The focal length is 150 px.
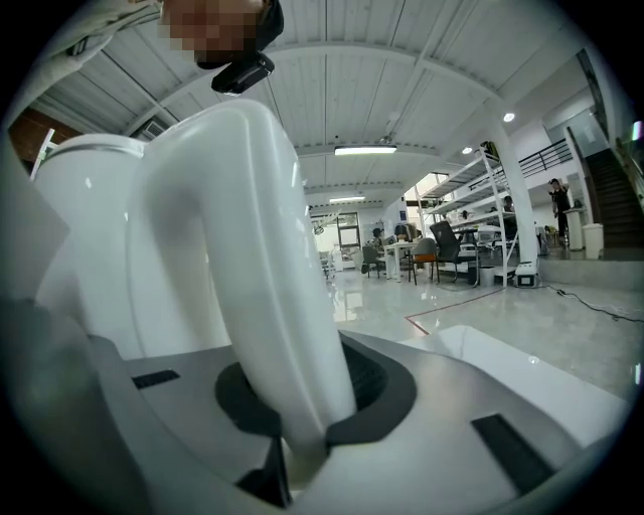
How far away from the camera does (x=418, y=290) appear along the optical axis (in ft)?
6.74

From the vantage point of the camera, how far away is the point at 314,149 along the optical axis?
270.3 cm

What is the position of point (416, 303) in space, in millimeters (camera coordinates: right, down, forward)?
(1137, 561, 1563)

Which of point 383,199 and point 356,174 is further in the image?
point 383,199

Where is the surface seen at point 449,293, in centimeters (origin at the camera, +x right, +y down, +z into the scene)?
(172.1, 49.9, 161.7)

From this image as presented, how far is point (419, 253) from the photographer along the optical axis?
229.6cm

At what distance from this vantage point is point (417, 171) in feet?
11.78

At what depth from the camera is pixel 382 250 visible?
11.546ft

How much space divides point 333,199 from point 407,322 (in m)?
4.32

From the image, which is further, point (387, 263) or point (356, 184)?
point (356, 184)

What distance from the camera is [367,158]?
3.19m

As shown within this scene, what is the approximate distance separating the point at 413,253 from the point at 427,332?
1749mm

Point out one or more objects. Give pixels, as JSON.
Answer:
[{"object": "white handle", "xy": [252, 251]}]

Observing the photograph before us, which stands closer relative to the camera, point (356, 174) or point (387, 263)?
point (387, 263)

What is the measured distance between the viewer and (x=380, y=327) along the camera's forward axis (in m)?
1.21

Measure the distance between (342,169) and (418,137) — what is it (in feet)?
6.45

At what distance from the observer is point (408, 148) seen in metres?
2.63

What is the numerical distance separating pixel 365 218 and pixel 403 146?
248.4 cm
